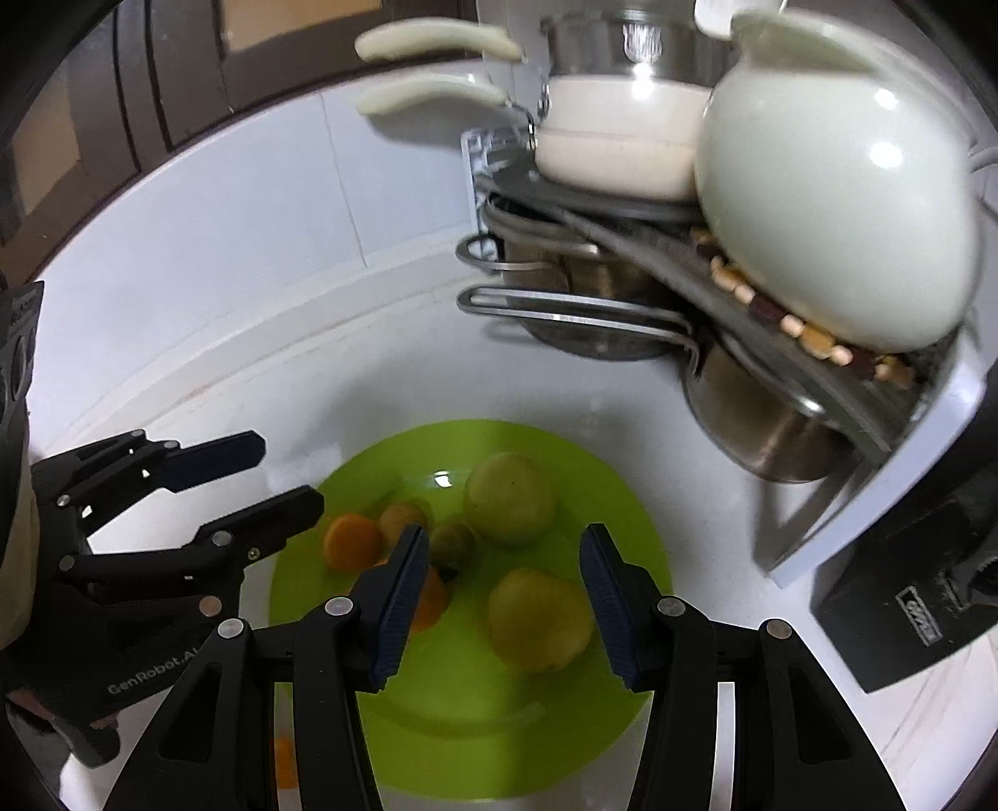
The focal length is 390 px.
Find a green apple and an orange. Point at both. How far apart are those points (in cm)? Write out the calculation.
Green apple: pixel (510, 498), depth ≈ 18.7 cm
Orange: pixel (354, 541), depth ≈ 18.9 cm
Gap in the image plane ≈ 8.7 cm
Depth gap = 18.9 - 18.7 = 0.2 cm
Straight-line distance = sqrt(gap in the image plane^2 + depth gap^2) = sqrt(8.7^2 + 0.2^2) = 8.7 cm
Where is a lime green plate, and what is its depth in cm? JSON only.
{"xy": [474, 737], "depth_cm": 13.8}
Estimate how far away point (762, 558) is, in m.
0.188
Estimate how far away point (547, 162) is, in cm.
23.0
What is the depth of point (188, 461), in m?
0.124
